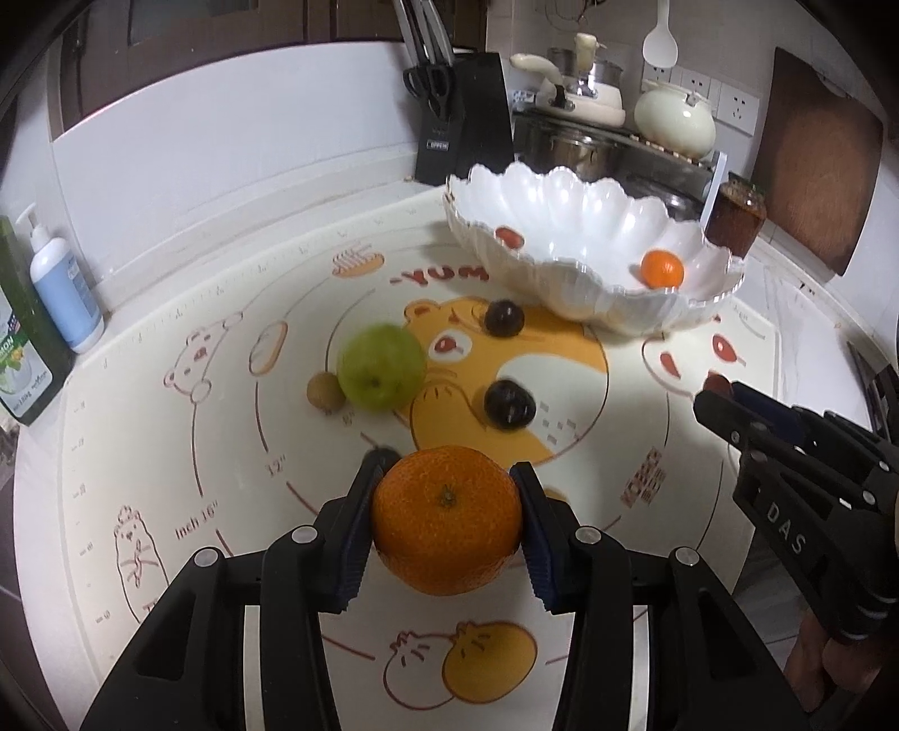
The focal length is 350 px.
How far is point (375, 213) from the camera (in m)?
0.39
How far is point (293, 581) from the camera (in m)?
0.06
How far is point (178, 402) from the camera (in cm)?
19.3
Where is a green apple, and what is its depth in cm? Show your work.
Pixel: (381, 367)
Edges: (370, 412), (393, 323)
Size in the image = √((393 - 370)² + (412 - 323)²) = 92 px
Physical size ≈ 4.8 cm
Distance from the camera = focal length × physical size / size in the image = 350 × 4.8 / 92 = 18.3 cm
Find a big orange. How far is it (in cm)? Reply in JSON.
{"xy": [447, 520], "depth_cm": 8.4}
